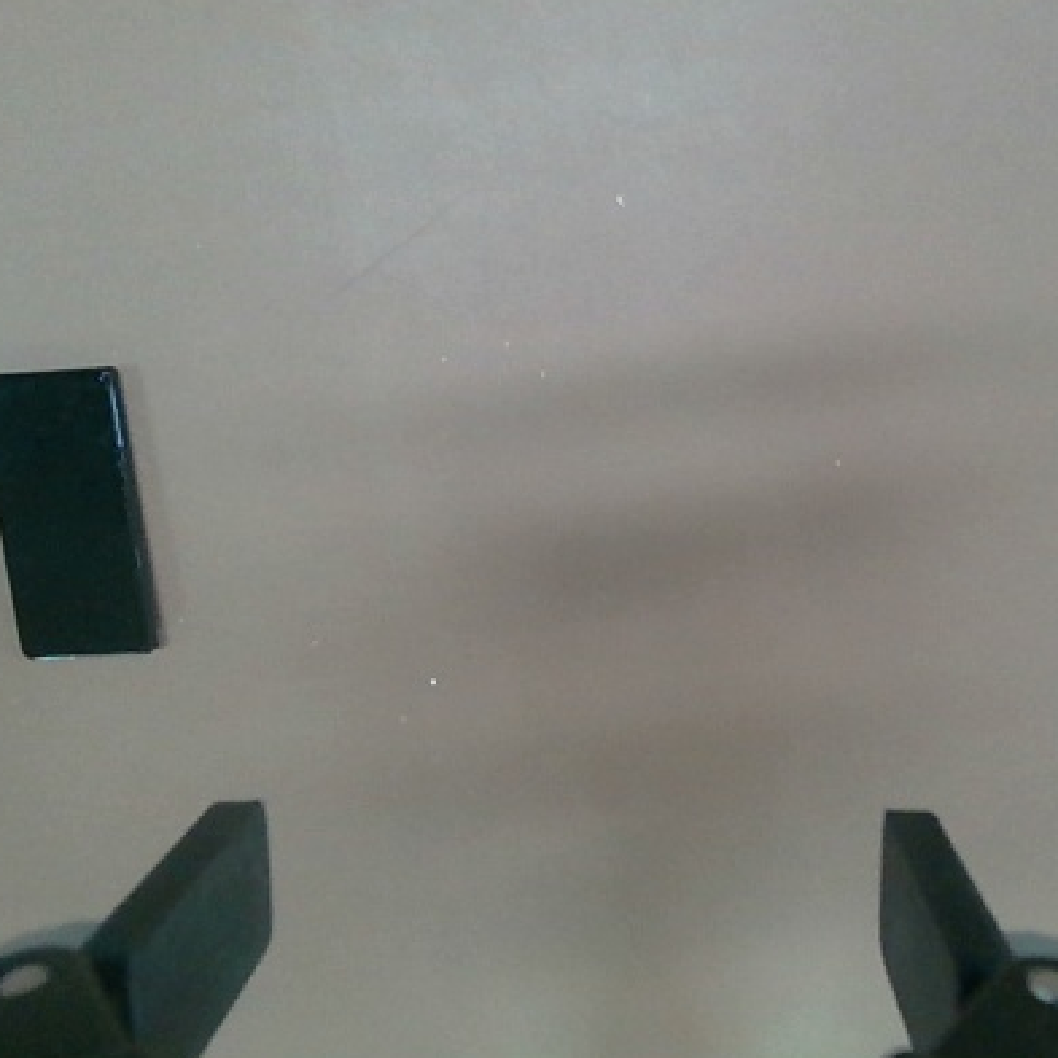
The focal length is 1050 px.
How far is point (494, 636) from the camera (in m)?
0.583
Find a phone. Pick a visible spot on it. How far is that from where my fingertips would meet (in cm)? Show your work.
Where the fingertips would meet: pixel (587, 833), depth ≈ 16.4 cm
Phone: pixel (52, 429), depth ≈ 54.6 cm
Forward = object depth − fingertip depth = 54.6 − 16.4 = 38.2 cm
Right of the fingertips ≈ -30.7 cm
Down from the fingertips ≈ -7.3 cm
Distance = √(forward² + right² + down²) = √(38.2² + (-30.7)² + (-7.3)²) = 49.5 cm
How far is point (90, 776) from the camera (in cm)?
59.3
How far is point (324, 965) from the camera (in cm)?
62.4
